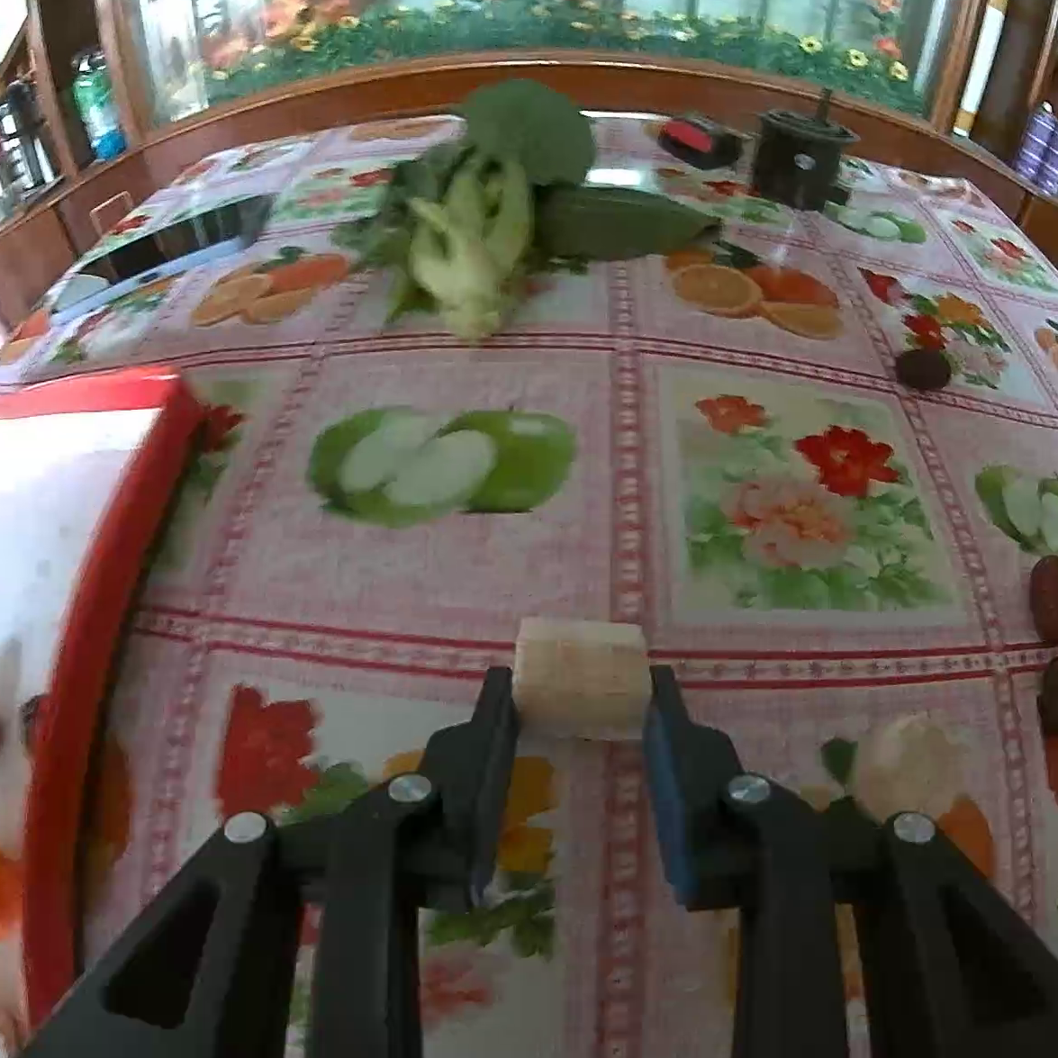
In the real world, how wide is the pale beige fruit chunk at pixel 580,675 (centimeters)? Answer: 2.7cm
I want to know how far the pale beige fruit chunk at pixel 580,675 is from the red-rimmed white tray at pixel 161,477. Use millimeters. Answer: 145mm
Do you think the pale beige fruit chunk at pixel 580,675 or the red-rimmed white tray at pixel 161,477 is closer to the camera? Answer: the pale beige fruit chunk
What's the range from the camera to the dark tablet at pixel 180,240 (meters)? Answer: 0.251m
